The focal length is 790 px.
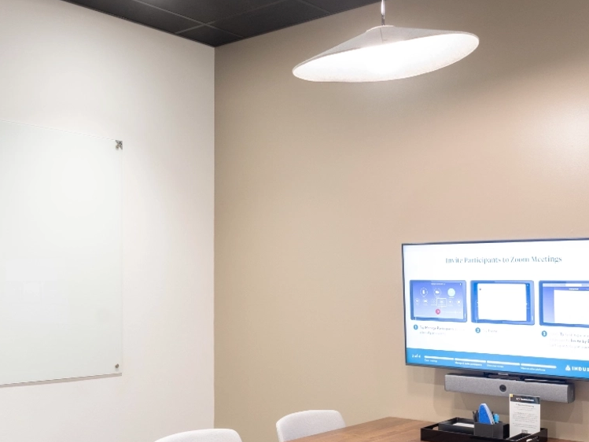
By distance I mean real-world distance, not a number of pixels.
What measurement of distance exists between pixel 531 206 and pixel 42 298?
2.51 m

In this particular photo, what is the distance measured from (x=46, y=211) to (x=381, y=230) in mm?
1779

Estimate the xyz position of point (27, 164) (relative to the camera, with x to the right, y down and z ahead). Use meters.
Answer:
(-1.39, -0.28, 4.13)

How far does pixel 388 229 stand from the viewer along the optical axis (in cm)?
417

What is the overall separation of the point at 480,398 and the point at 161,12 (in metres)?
2.71

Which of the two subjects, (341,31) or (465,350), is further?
(341,31)

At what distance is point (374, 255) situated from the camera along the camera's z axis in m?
4.22

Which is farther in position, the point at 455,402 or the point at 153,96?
the point at 153,96

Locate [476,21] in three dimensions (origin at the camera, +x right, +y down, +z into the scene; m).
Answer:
(0.88, -0.96, 3.93)

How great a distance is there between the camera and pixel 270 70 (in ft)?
15.8

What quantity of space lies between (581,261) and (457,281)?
1.98 feet

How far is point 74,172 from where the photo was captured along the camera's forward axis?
14.2 ft

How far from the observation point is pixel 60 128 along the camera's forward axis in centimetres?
428

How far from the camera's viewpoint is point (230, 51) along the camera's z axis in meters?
5.08

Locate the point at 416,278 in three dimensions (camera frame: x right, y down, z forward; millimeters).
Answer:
(600, 293, 3876)

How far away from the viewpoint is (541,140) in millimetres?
3653

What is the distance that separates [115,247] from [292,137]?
47.4 inches

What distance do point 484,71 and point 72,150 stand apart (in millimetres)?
2193

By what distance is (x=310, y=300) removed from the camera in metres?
4.49

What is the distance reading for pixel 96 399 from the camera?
4.33m
